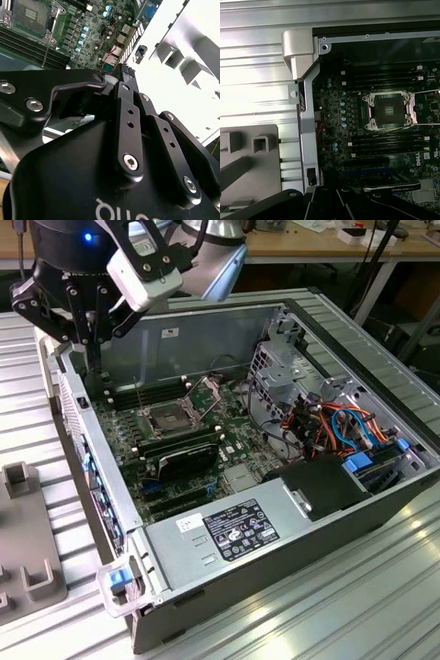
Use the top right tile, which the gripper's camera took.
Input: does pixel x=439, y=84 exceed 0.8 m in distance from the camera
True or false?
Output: false
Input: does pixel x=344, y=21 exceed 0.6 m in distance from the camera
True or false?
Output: false
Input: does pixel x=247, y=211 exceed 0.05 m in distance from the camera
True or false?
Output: true
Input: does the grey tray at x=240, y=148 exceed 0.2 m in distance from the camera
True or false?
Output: true
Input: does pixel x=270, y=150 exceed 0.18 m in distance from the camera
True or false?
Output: true
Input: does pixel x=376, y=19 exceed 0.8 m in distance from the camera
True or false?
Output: false
